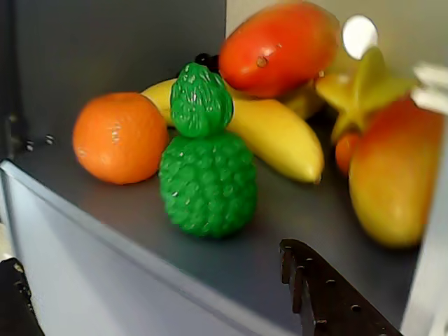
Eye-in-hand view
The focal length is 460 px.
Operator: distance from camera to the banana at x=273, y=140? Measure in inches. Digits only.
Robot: 10.6
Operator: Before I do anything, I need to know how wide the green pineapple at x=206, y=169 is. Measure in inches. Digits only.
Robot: 1.4
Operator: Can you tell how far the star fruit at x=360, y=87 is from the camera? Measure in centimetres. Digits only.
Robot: 26.6
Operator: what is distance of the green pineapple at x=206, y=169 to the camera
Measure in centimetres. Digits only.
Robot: 18.7
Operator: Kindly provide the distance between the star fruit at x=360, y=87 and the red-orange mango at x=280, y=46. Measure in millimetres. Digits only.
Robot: 54
